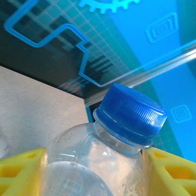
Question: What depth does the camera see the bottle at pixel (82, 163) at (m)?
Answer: 0.070

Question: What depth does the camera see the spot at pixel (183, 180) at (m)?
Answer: 0.062

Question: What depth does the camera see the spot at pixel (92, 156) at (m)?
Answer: 0.073

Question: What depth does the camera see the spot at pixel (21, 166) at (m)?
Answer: 0.067

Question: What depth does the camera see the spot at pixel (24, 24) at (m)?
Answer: 0.440

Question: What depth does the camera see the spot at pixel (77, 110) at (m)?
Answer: 0.887

